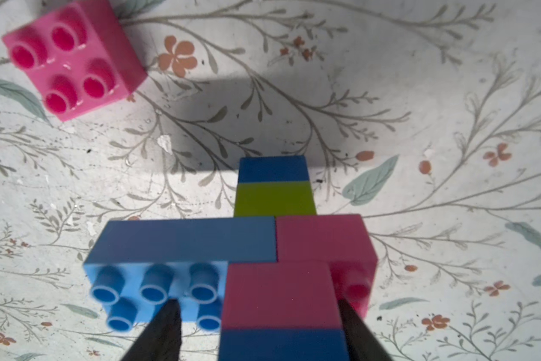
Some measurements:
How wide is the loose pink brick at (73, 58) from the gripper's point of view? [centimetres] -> 3.6
